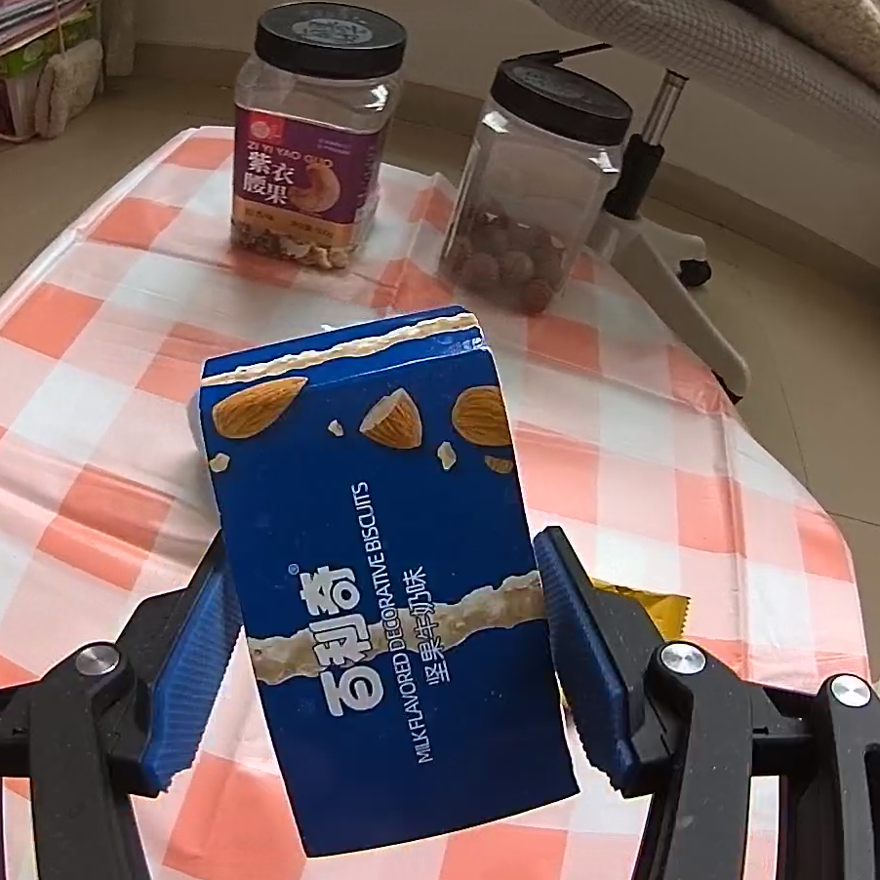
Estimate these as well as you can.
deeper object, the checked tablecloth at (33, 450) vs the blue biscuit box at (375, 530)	The checked tablecloth
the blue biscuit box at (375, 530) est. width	2.1 inches
